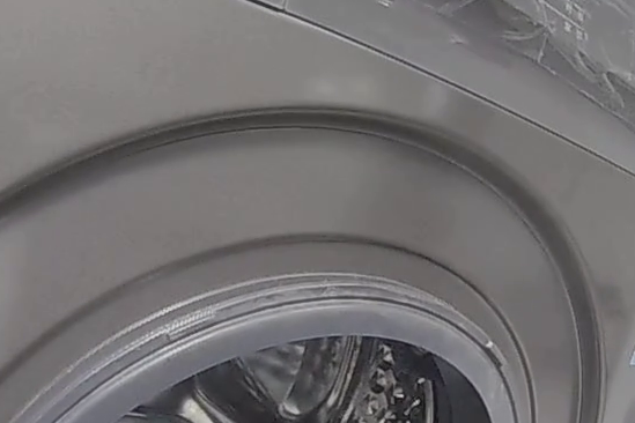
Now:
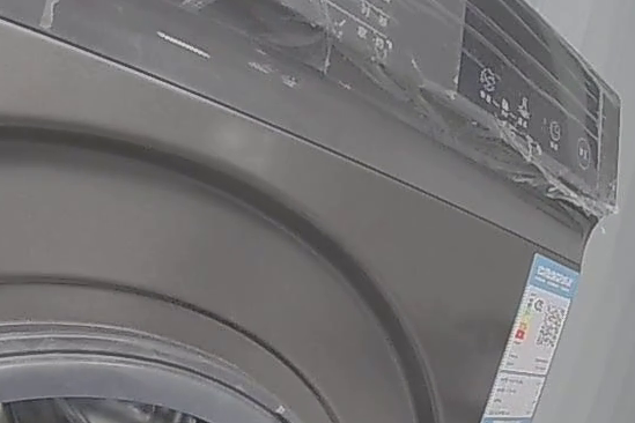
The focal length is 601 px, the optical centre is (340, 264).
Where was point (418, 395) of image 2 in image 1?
[585, 335]
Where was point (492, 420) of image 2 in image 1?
out of view
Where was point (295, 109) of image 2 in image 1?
[516, 93]
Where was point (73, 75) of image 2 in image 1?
[362, 71]
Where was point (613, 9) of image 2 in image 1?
out of view
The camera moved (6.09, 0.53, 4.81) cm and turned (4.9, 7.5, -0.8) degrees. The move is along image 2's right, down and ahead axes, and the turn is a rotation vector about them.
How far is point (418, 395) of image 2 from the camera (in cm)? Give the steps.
In image 1: (585, 335)
Lens distortion: too large to triangulate
Depth by eye ≈ 31.5 cm
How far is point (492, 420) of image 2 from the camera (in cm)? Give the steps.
In image 1: out of view, so can't triangulate
Depth by eye ≈ 36.0 cm
